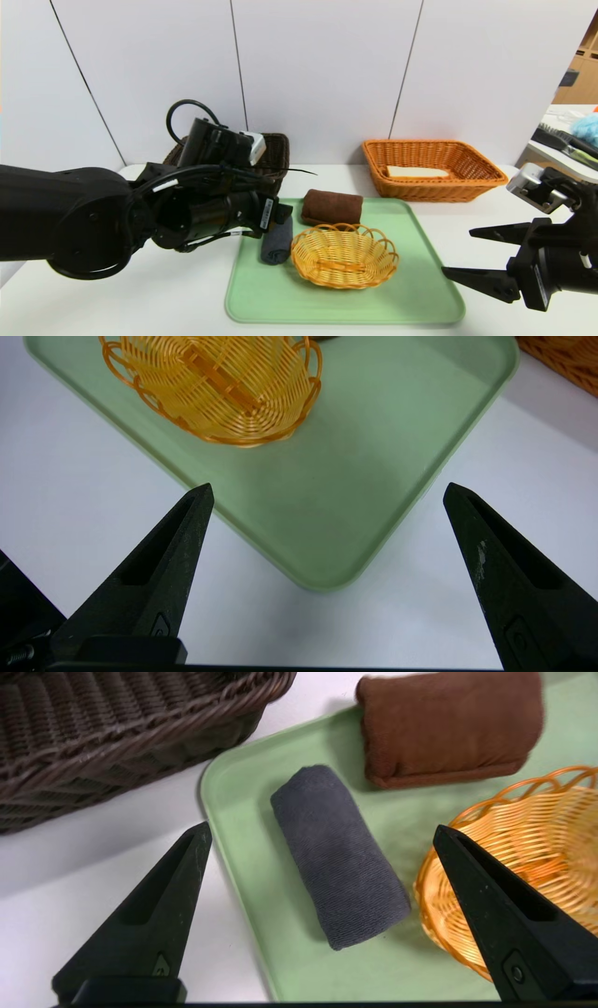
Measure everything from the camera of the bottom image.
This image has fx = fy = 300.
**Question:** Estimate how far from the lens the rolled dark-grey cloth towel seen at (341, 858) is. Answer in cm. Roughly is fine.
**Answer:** 19cm

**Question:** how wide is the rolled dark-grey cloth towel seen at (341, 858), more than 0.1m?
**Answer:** no

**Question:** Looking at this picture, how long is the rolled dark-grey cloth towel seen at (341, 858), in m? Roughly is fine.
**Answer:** 0.11m

